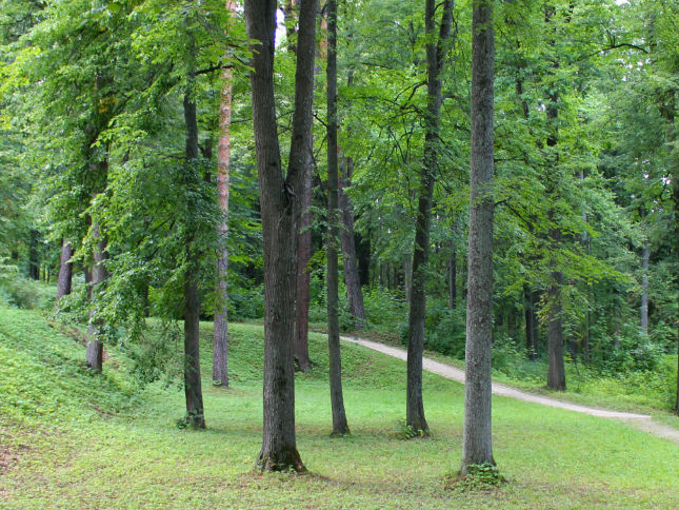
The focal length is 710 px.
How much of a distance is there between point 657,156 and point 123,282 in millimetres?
10965

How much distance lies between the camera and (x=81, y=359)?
14.5m

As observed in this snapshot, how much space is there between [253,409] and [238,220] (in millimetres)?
4282

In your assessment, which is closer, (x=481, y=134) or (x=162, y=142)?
(x=481, y=134)

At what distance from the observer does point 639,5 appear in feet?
43.1

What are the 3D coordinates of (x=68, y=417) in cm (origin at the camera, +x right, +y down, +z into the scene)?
(-401, 244, 1120)

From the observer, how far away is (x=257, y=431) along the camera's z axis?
1147 cm

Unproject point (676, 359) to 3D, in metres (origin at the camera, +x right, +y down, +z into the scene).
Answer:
(10.37, 3.23, 20.96)

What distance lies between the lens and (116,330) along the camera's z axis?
39.5 ft

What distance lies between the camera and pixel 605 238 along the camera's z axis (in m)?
20.9

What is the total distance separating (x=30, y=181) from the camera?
21.7 metres

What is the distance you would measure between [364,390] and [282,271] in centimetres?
1124

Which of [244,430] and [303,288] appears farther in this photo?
[303,288]

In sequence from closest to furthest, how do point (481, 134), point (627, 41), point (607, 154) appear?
1. point (481, 134)
2. point (627, 41)
3. point (607, 154)

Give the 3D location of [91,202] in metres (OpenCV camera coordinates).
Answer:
(-3.99, -0.85, 12.06)

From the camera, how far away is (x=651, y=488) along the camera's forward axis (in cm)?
737

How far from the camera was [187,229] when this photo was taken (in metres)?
10.9

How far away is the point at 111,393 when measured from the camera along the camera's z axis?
13505 millimetres

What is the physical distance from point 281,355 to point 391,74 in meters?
5.74

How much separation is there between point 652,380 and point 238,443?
50.0 ft

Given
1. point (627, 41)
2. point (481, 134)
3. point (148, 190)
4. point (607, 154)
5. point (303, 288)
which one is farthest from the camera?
point (607, 154)

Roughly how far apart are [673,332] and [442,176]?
21.4 metres

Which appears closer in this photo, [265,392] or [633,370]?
[265,392]
